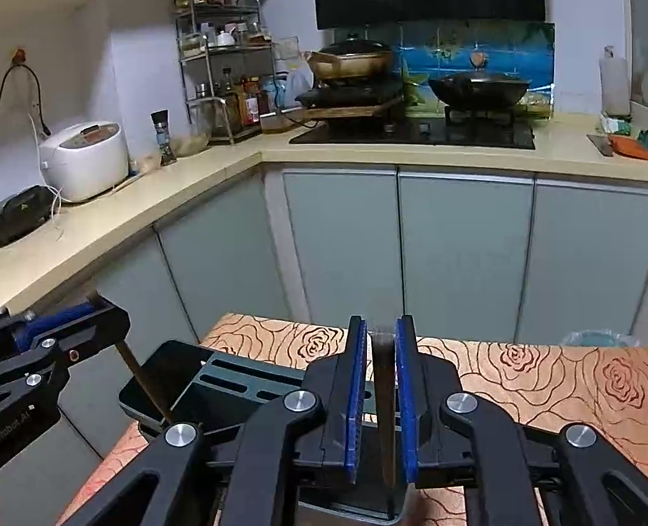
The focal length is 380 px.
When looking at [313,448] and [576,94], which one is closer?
[313,448]

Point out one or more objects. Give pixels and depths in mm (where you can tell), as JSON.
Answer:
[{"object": "dark teal utensil holder", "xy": [236, 379], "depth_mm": 252}, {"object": "blurred dark chopstick", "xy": [385, 388]}]

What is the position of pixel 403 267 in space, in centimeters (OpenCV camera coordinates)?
(23.9, 1.4, 113.4)

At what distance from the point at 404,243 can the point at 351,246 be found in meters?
0.172

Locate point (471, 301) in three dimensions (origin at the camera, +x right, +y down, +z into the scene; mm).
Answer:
(440, 121, 1088)

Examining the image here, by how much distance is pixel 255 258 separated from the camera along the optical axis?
1220 mm

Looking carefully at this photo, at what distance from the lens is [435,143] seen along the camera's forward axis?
0.974 m

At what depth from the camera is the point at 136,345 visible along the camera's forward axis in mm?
817

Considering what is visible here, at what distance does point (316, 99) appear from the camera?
1.144 metres

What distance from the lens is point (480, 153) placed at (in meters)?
0.872

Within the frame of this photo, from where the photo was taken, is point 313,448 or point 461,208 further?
point 461,208

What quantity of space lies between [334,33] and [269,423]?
1.627 meters

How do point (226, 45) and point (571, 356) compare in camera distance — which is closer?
point (571, 356)

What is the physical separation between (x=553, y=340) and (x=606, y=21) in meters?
1.161

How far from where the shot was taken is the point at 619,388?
335 millimetres

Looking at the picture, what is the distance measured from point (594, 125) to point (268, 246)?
49.29 inches

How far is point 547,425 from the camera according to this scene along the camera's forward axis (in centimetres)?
32.9

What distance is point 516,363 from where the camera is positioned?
0.415 metres
